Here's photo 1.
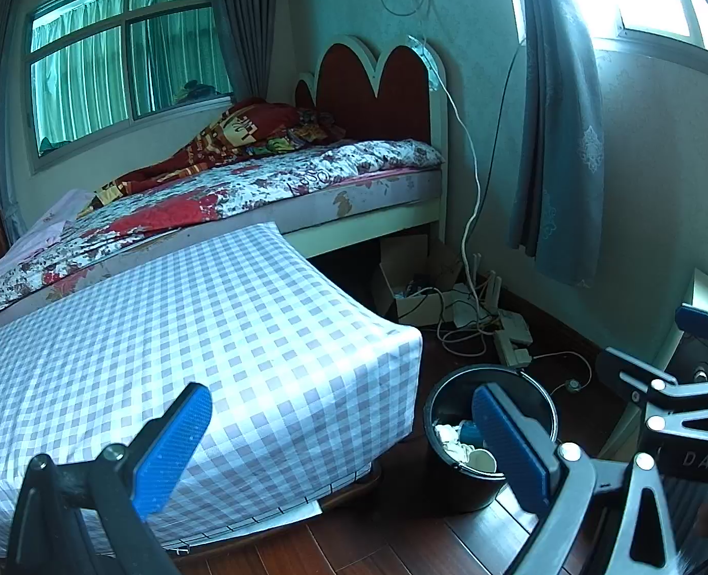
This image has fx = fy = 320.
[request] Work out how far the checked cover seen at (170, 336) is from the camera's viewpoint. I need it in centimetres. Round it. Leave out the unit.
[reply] 37
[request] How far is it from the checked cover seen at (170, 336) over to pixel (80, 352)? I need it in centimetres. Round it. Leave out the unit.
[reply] 19
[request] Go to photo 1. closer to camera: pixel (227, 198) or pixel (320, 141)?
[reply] pixel (227, 198)
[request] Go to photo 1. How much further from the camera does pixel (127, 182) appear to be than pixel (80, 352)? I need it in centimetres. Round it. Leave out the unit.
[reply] 80
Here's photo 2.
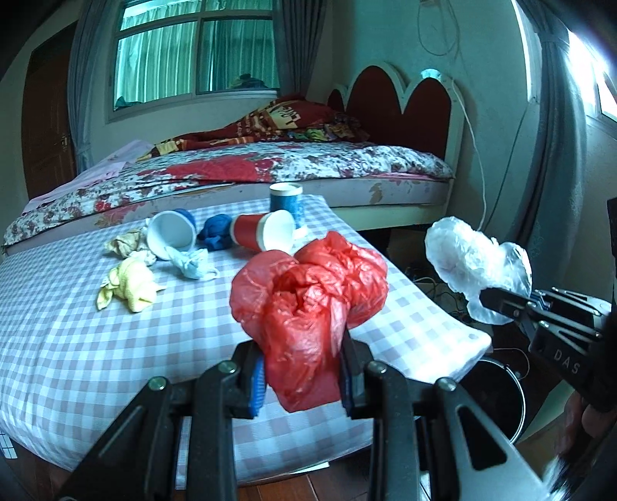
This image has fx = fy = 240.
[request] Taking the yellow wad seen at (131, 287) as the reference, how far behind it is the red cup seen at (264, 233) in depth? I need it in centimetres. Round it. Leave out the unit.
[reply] 7
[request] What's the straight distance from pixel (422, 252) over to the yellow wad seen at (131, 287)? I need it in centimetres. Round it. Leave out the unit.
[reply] 112
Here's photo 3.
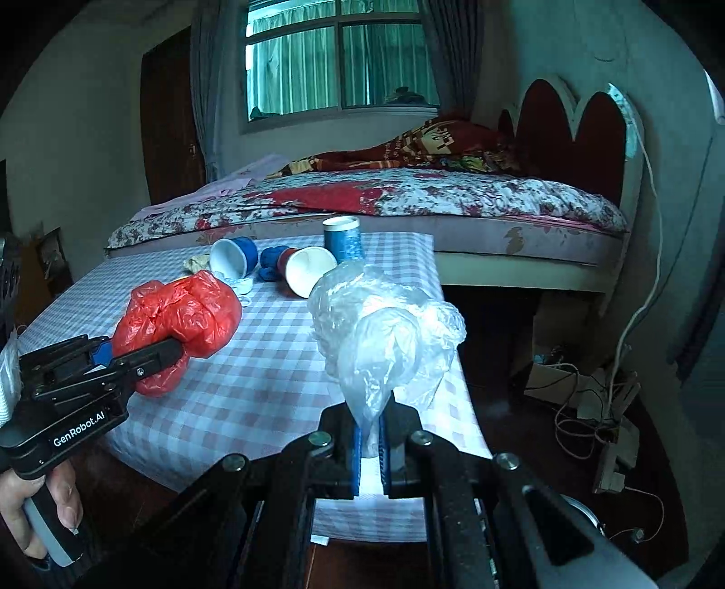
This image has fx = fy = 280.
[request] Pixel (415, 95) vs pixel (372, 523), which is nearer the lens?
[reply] pixel (372, 523)
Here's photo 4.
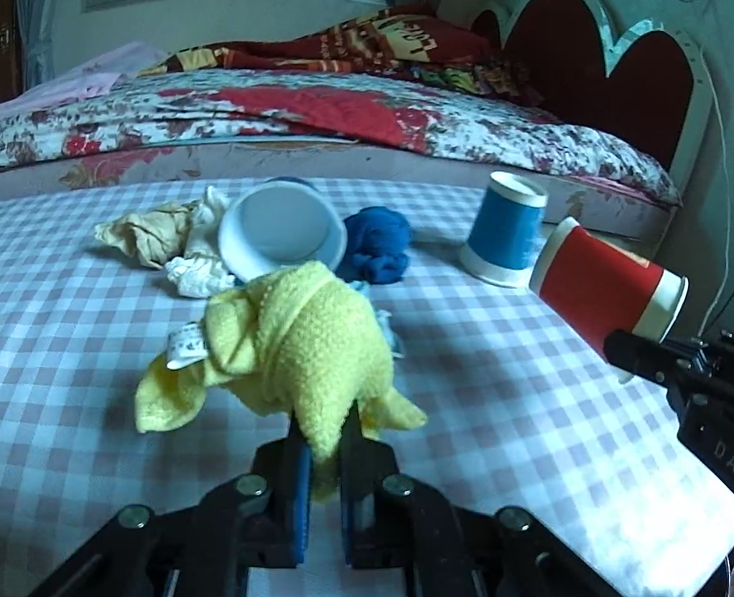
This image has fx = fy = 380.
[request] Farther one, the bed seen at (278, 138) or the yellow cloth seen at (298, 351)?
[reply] bed
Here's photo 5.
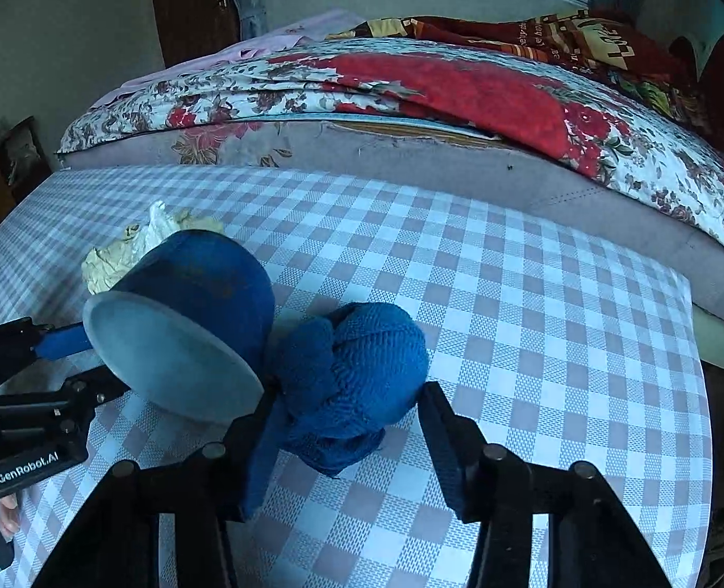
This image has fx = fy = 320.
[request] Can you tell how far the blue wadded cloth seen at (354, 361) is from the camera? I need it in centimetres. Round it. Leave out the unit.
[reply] 10
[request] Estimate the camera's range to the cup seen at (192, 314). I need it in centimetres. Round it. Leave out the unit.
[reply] 9
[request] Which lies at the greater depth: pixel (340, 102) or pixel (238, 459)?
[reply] pixel (340, 102)
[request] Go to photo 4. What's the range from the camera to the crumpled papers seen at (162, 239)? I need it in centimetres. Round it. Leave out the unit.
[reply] 26
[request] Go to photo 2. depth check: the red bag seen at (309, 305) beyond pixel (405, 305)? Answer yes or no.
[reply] no
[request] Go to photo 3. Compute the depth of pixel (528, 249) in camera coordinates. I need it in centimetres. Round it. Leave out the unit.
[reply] 64
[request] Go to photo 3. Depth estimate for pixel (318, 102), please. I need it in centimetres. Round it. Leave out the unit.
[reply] 169
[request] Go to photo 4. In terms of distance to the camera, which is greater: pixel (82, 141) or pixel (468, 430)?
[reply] pixel (82, 141)
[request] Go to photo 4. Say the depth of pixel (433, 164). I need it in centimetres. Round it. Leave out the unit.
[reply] 55
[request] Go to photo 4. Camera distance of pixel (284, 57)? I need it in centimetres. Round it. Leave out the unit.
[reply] 120
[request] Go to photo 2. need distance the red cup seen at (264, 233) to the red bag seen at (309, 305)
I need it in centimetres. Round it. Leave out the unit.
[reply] 23
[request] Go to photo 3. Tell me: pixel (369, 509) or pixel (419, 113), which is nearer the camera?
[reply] pixel (369, 509)
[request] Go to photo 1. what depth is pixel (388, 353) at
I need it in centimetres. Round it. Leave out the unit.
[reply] 34
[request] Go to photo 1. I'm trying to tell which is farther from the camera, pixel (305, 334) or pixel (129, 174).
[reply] pixel (129, 174)
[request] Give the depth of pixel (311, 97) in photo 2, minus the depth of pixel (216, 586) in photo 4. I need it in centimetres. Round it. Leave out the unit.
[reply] 168
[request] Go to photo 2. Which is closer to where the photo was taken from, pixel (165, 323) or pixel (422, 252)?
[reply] pixel (165, 323)
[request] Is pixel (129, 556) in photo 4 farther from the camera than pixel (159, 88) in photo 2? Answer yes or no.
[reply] no
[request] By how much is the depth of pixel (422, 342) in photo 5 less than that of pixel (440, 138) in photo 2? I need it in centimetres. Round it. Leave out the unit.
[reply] 72
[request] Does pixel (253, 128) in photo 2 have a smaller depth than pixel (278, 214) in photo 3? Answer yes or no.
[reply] no
